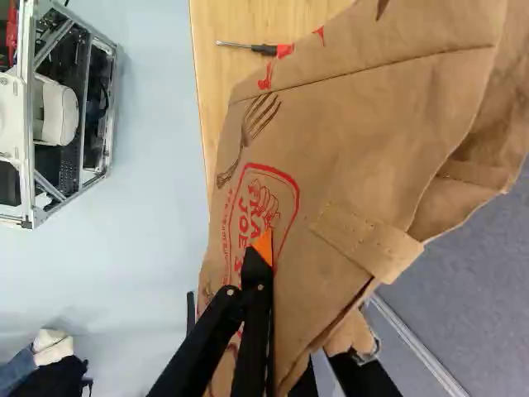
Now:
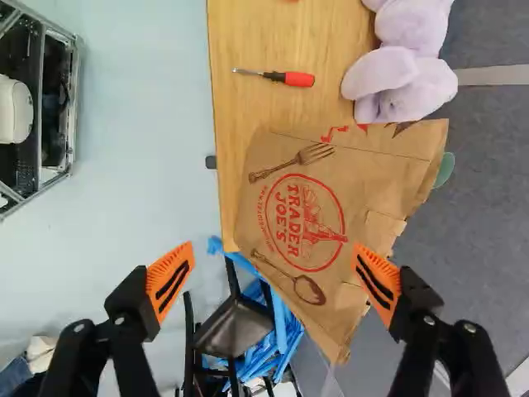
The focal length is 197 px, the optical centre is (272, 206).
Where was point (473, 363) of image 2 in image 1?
on the gripper
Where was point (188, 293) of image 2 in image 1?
[191, 293]
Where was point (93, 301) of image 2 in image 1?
[100, 296]
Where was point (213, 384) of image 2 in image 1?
hidden
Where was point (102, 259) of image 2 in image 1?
[108, 255]
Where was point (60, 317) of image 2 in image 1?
[68, 311]
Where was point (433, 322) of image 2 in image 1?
on the gripper
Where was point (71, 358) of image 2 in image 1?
on the gripper
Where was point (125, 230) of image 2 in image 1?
[130, 226]
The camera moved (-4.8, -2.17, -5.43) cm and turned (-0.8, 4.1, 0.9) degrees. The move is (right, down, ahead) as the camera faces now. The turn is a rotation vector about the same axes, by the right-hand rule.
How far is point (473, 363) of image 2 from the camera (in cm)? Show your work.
Same point in image 1: it moves with the camera, so can't triangulate
Depth ≈ 8.2 cm
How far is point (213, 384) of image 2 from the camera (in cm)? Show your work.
Same point in image 1: hidden, so can't triangulate
Depth ≈ 126.2 cm
